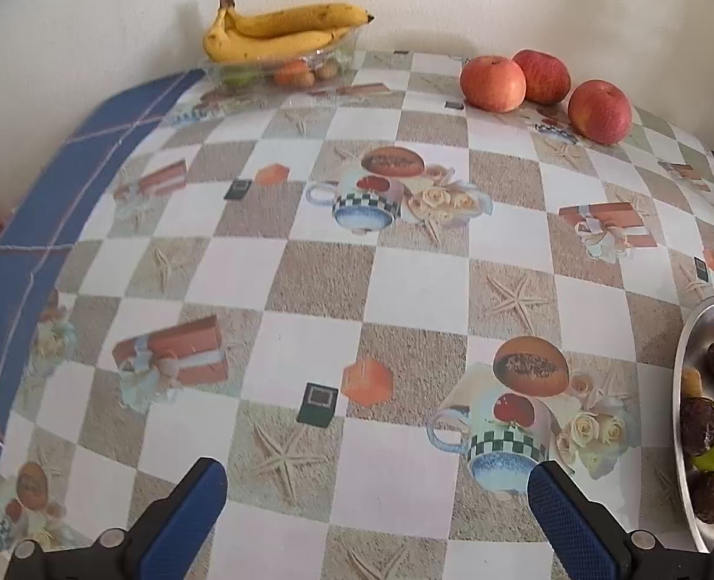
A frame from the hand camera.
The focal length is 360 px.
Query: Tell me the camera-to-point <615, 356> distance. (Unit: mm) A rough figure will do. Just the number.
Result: 199
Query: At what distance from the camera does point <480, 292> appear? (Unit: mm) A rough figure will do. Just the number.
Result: 228
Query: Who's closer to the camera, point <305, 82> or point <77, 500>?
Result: point <77, 500>
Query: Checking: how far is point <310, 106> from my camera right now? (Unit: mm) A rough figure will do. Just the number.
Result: 354
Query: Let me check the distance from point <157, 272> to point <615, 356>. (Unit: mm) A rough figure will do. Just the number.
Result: 343
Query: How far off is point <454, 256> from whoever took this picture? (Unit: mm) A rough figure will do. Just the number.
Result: 245
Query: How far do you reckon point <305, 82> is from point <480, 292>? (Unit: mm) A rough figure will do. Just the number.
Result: 317
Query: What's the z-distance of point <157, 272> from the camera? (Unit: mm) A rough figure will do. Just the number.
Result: 258
